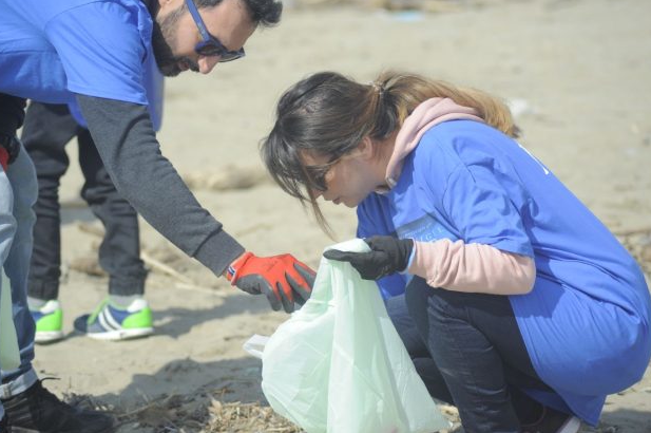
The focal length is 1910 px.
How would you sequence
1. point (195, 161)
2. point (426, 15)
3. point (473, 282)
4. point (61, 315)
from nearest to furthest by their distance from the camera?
point (473, 282) → point (61, 315) → point (195, 161) → point (426, 15)

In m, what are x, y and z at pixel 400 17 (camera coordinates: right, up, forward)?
(0.79, 2.09, 20.11)

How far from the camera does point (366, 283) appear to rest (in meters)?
5.21

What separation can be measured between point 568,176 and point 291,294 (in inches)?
254

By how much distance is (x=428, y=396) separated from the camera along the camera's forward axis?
5.37 m

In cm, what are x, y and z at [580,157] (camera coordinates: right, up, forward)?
(158, 36, 1181)

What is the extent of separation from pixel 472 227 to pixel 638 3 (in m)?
15.5

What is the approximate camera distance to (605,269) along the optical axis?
5107 mm

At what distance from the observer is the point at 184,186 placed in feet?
16.0

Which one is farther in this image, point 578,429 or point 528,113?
point 528,113

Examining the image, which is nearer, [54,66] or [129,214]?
[54,66]

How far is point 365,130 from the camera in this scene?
203 inches

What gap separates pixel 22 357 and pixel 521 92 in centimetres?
900

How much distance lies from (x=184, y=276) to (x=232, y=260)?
4662 mm

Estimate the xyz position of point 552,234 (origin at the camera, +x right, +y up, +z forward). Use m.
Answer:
(0.60, -0.05, 5.06)

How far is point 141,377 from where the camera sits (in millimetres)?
7324

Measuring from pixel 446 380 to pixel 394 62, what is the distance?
447 inches

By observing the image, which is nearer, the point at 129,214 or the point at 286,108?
the point at 286,108

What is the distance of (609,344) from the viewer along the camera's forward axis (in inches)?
196

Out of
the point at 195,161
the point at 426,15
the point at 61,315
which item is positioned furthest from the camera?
the point at 426,15

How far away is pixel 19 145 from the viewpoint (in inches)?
241

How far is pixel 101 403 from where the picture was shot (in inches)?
268

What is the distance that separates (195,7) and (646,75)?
10311 mm
